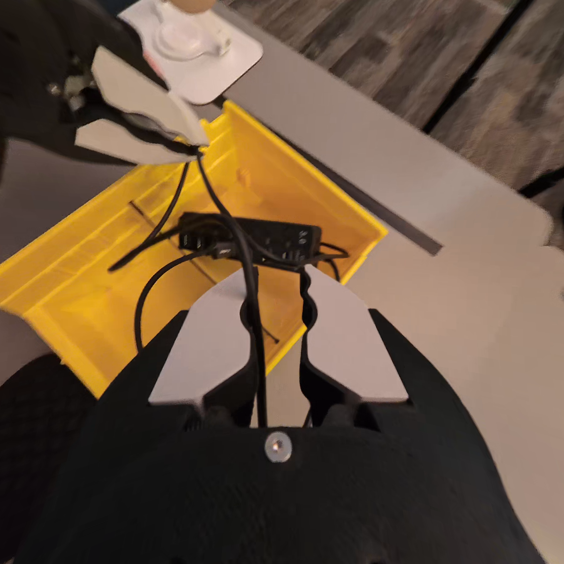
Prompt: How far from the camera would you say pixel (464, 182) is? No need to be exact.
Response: Approximately 37cm.

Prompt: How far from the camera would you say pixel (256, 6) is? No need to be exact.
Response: Approximately 144cm.

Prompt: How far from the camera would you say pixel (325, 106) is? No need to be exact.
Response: Approximately 38cm.

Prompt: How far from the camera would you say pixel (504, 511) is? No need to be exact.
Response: Approximately 4cm.

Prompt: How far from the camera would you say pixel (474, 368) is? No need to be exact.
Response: Approximately 30cm.

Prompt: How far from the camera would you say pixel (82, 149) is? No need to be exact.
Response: Approximately 17cm.

